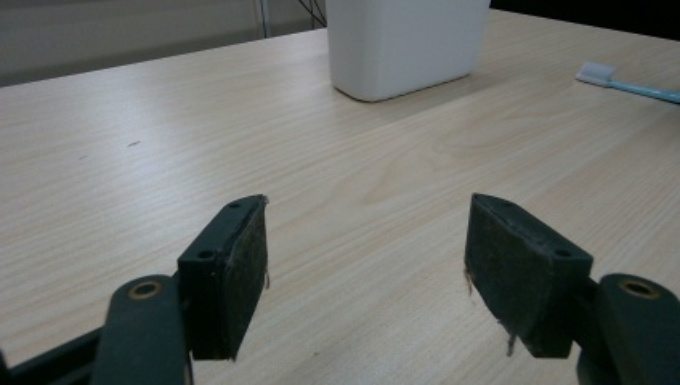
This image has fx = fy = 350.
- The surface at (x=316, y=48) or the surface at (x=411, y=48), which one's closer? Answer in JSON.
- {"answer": "surface at (x=411, y=48)"}
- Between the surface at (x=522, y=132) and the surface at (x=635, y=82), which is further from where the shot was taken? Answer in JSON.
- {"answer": "surface at (x=635, y=82)"}
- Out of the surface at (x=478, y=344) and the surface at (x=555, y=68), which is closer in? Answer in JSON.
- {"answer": "surface at (x=478, y=344)"}
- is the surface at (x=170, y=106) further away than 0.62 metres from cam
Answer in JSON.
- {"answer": false}
